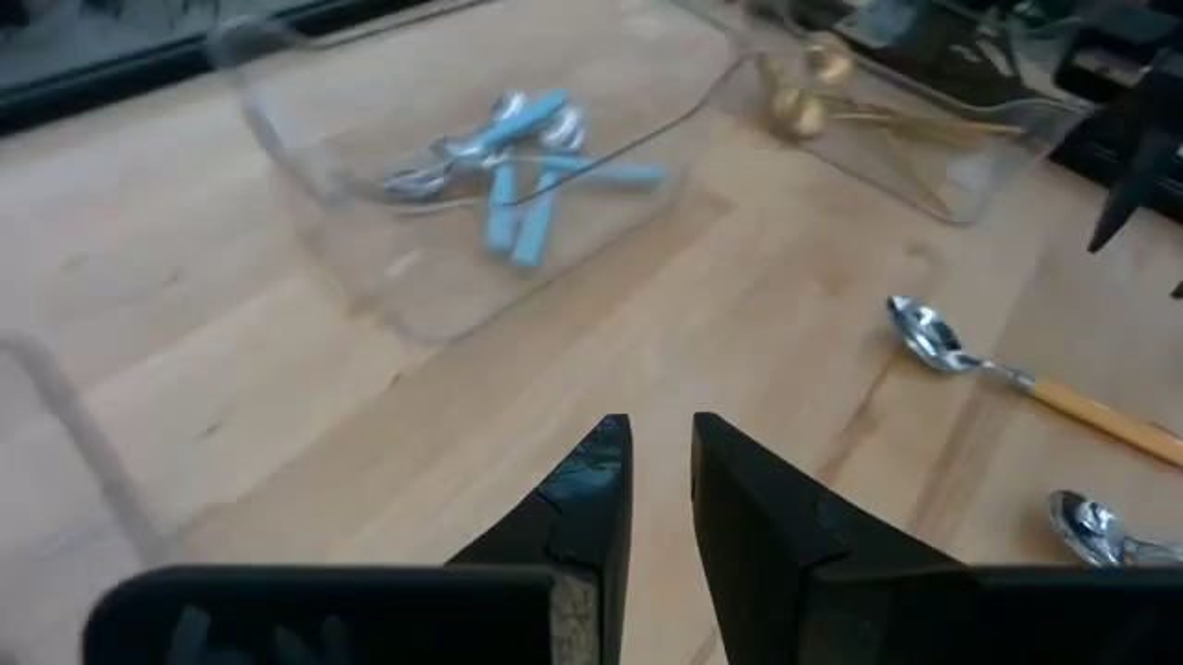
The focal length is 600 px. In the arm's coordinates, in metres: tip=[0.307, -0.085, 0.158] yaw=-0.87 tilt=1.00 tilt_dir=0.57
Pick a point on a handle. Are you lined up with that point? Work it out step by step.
Handle: at (1143, 435)
Where the gripper would land if it went straight down: (541, 630)
Offset right in the image ≈ 0.353 m
Offset up in the image ≈ 0.114 m
Image right, in the arm's axes = (cos(yaw), sin(yaw)) = (cos(-0.87), sin(-0.87)) = (0.645, -0.764)
Image up, in the arm's axes = (-sin(yaw), cos(yaw)) = (0.764, 0.645)
Move = offset right * image right + offset up * image up = 0.353 * (0.645, -0.764) + 0.114 * (0.764, 0.645) = (0.315, -0.196) m
Target = tip + move = (0.307, -0.085) + (0.315, -0.196) = (0.622, -0.281) m
Length of the move = sqrt(0.315^2 + (-0.196)^2) = 0.371 m
Lined up (within 0.02 m)? 0.371 >= 0.02, so no
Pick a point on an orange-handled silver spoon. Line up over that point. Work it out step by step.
Orange-handled silver spoon: at (930, 338)
Where the gripper would land if it went straight down: (541, 630)
Offset right in the image ≈ 0.229 m
Offset up in the image ≈ 0.168 m
Image right, in the arm's axes = (cos(yaw), sin(yaw)) = (cos(-0.87), sin(-0.87)) = (0.645, -0.764)
Image up, in the arm's axes = (-sin(yaw), cos(yaw)) = (0.764, 0.645)
Move = offset right * image right + offset up * image up = 0.229 * (0.645, -0.764) + 0.168 * (0.764, 0.645) = (0.276, -0.067) m
Target = tip + move = (0.307, -0.085) + (0.276, -0.067) = (0.583, -0.152) m
Length of the move = sqrt(0.276^2 + (-0.067)^2) = 0.284 m
Already lined up (within 0.02 m)? 0.284 >= 0.02, so no
